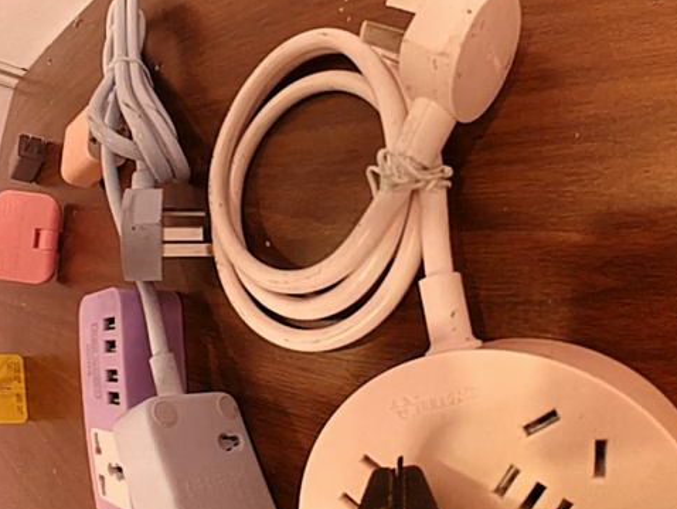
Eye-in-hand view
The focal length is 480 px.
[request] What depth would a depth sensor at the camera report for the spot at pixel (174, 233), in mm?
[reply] It's about 183 mm away.
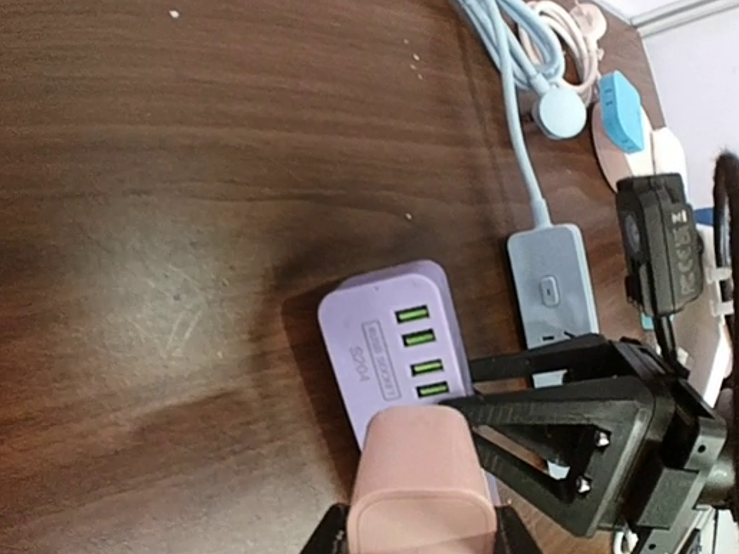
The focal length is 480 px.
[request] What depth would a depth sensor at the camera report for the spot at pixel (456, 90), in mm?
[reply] It's about 286 mm away.
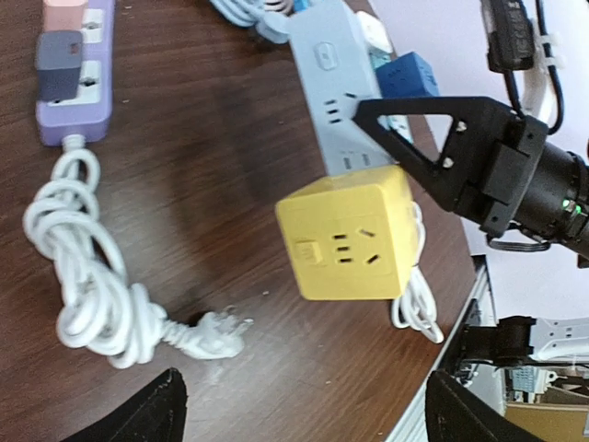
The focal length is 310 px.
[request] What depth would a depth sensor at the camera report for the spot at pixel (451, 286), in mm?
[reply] It's about 497 mm away.
